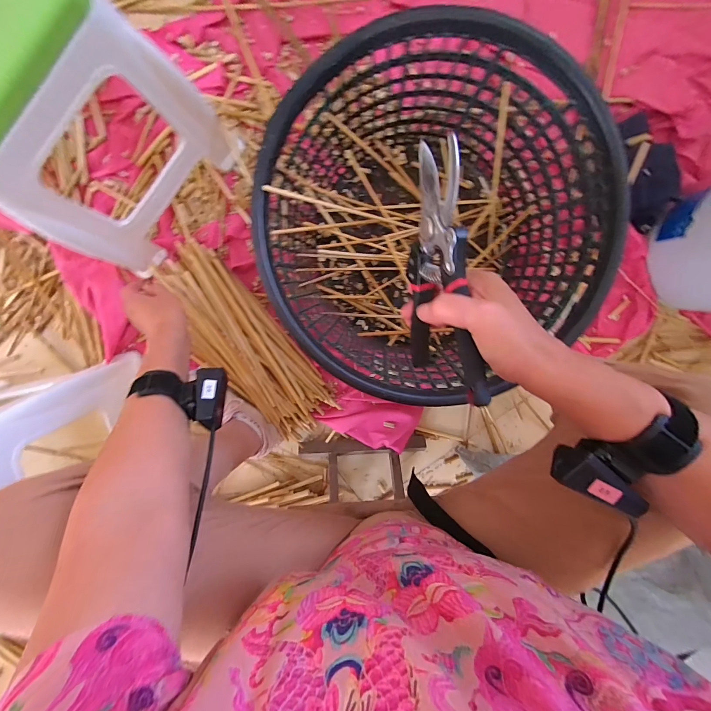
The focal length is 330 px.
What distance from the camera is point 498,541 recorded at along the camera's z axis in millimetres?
383

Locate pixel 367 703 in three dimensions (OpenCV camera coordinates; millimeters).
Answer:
(7, 188, 179)

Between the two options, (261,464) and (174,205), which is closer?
(174,205)

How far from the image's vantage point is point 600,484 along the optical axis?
24.9cm

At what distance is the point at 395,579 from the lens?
0.28 metres

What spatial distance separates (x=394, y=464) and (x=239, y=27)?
85.3cm

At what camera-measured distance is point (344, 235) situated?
0.55 meters

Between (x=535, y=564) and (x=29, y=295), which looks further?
(x=29, y=295)

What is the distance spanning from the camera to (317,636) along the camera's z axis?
8.45 inches

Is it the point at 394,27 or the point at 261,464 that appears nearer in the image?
the point at 394,27

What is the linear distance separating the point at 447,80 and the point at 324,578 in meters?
0.63

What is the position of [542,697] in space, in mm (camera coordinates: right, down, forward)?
(98, 178, 172)

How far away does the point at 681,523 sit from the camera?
25.3 centimetres

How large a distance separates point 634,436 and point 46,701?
0.37 metres

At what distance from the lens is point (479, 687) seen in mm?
189

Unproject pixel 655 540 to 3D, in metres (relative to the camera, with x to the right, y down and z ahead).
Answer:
(0.292, 0.180, 0.316)

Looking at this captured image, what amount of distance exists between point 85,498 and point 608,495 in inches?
15.84

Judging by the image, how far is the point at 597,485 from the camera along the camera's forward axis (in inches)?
9.78

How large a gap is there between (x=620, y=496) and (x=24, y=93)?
62.6cm

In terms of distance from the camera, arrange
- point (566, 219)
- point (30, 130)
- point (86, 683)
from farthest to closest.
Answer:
point (566, 219) > point (30, 130) > point (86, 683)

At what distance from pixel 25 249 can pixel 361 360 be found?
637 millimetres

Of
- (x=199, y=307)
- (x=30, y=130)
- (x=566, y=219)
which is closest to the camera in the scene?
(x=30, y=130)

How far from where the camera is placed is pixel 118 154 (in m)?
0.60
